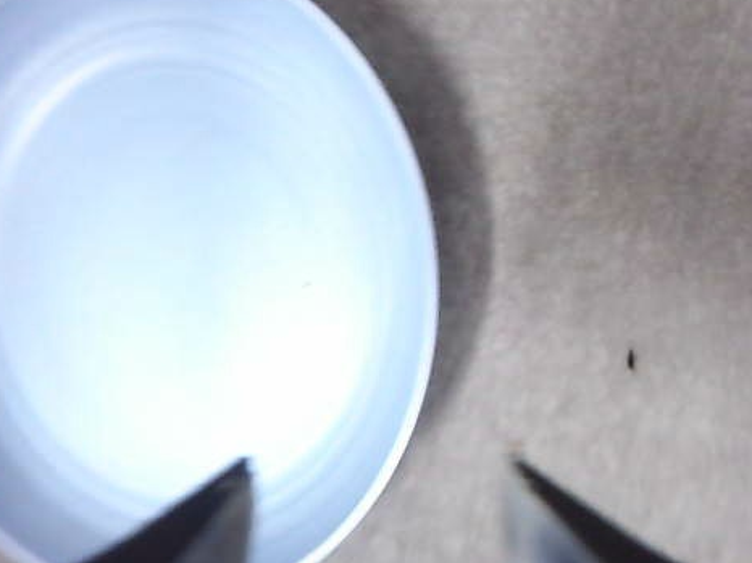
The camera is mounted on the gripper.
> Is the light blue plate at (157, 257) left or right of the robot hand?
Easy: left.
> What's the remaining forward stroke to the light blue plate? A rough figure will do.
Roughly 134 mm ahead of the tips.
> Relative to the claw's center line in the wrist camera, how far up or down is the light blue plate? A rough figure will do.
Shift 8 mm up to line up.
